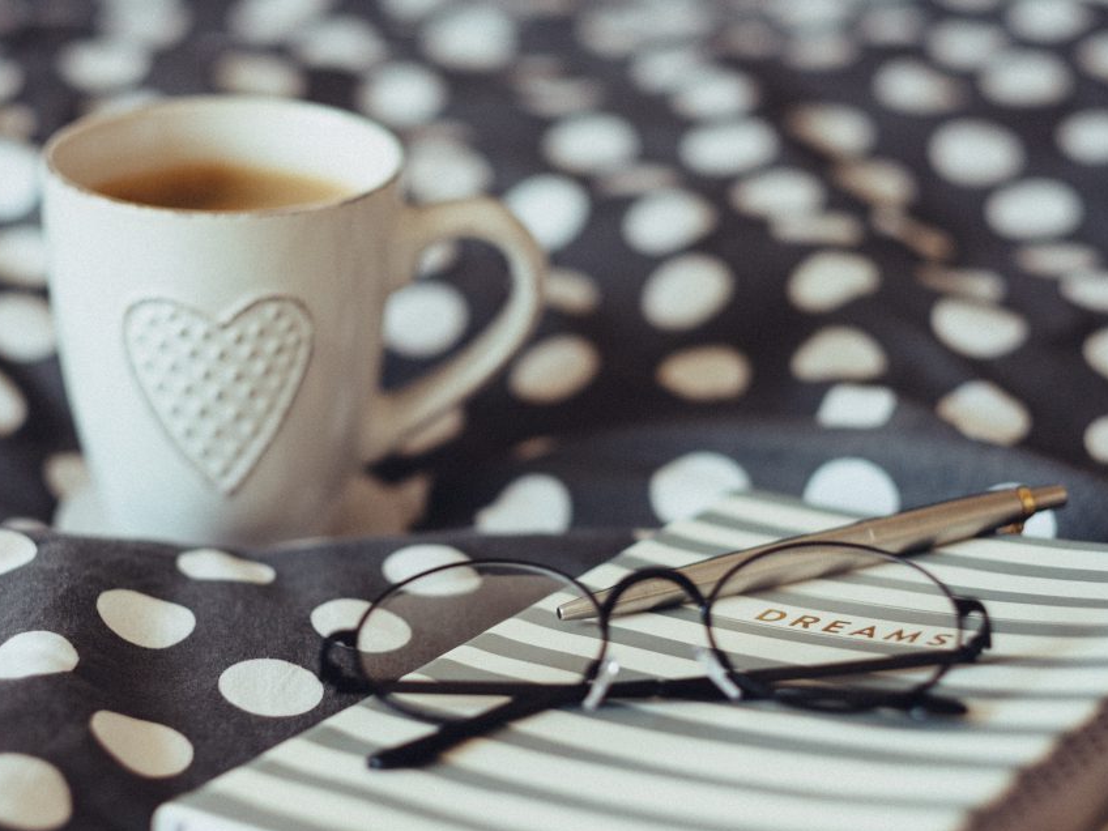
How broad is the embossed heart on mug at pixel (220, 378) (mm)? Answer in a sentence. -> Side to side, the width of the embossed heart on mug at pixel (220, 378) is about 41 millimeters.
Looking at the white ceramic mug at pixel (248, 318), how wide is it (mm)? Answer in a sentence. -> In reality, the white ceramic mug at pixel (248, 318) is 106 millimeters wide.
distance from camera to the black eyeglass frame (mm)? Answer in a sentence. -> The image puts the black eyeglass frame at a depth of 375 millimeters.
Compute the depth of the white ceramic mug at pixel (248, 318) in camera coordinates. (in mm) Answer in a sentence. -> The camera sees the white ceramic mug at pixel (248, 318) at a depth of 440 millimeters.
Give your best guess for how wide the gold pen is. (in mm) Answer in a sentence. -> The gold pen has a width of 9 millimeters.
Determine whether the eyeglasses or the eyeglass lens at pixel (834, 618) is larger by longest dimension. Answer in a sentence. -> Taking the eyeglasses and the eyeglass lens at pixel (834, 618) at their real sizes, the bigger is the eyeglasses.
